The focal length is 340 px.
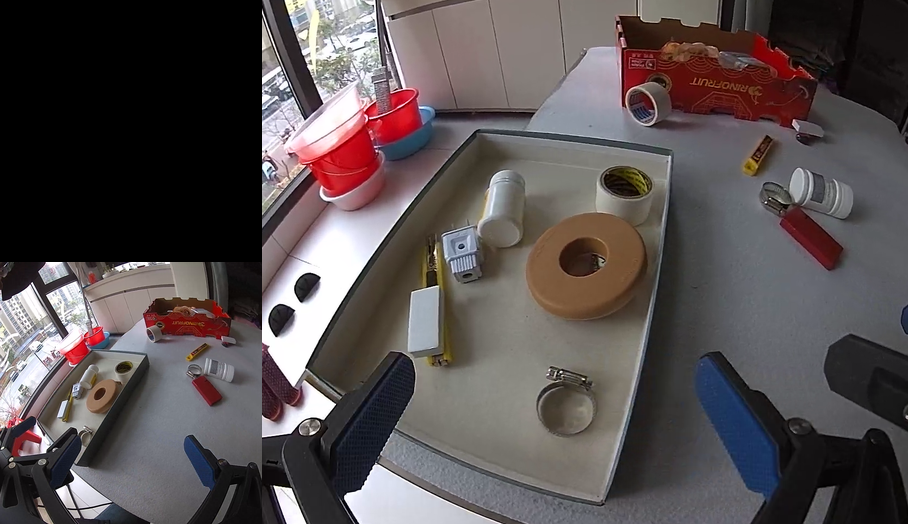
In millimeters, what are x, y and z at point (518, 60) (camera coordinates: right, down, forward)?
(-257, -838, 1186)

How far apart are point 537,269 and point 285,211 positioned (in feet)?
4.608

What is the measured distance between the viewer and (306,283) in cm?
63.8

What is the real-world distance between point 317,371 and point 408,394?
145 mm

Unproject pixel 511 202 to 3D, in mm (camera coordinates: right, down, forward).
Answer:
(-56, -46, 249)

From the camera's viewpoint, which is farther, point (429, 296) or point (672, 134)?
point (672, 134)

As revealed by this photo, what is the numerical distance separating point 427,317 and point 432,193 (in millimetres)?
129

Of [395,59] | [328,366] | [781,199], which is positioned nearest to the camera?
[328,366]

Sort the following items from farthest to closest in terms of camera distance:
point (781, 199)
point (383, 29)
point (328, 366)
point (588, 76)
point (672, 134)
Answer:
point (383, 29) → point (588, 76) → point (672, 134) → point (781, 199) → point (328, 366)

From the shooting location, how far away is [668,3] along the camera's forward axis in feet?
2.575

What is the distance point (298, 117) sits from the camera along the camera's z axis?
0.949 meters

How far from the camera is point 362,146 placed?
101.3 centimetres

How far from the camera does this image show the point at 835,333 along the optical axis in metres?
0.213

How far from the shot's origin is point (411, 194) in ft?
3.815

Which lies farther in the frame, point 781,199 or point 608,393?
point 781,199

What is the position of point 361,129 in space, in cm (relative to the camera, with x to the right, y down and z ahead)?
(-82.9, -50.5, 97.7)

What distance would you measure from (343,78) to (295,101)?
0.282 m

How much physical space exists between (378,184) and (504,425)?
1317 millimetres

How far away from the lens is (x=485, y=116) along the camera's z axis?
4.869 feet

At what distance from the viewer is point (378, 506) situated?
50.8cm

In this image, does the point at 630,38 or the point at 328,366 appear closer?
the point at 328,366

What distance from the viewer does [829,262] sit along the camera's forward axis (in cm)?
24.6

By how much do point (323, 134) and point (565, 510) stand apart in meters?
1.259
